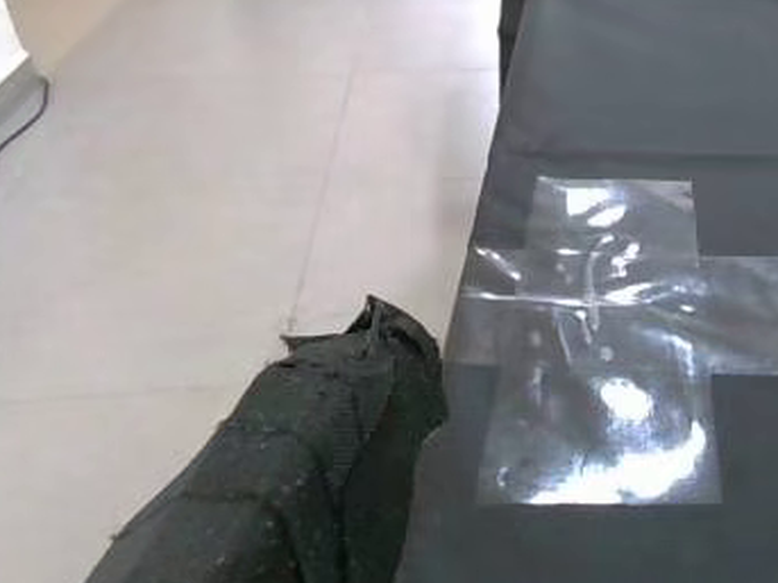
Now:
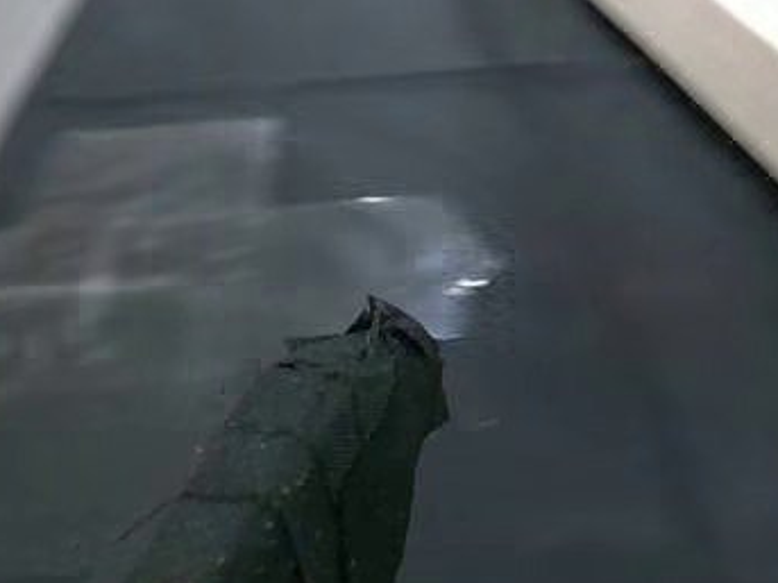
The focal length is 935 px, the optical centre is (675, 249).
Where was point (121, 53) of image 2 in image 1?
[560, 115]
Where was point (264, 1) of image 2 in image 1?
[658, 80]
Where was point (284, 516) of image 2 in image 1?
on the gripper
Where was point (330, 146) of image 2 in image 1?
[740, 210]
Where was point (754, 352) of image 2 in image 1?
out of view
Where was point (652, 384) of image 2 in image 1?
out of view
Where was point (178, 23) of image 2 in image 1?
[597, 94]
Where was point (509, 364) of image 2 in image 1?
out of view
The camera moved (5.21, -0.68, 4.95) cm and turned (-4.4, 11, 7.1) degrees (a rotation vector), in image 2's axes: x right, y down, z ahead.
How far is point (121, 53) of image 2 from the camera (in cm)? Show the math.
Same point in image 1: (560, 115)
Lens distortion: small
With the camera's turn undone = (560, 115) rotated by (4.4, -11, -7.1) degrees = (347, 61)
Shift in x = 347 - 121 = 226 px
Pixels from centre = 347 - 675 = -328 px
Depth = (focal length * move right - pixels from centre * move ahead) / shift = (935 * 5.21 - (-328) * 4.95) / 226 = (4871.35 - (-1623.6)) / 226 = 6494.95 / 226 = 28.7 cm
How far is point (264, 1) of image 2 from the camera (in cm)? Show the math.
Same point in image 1: (658, 80)
Lens distortion: small
With the camera's turn undone = (658, 80) rotated by (4.4, -11, -7.1) degrees = (448, 14)
Shift in x = 448 - 264 = 184 px
Pixels from centre = 448 - 675 = -227 px
Depth = (focal length * move right - pixels from centre * move ahead) / shift = (935 * 5.21 - (-227) * 4.95) / 184 = (4871.35 - (-1123.65)) / 184 = 5995 / 184 = 32.6 cm
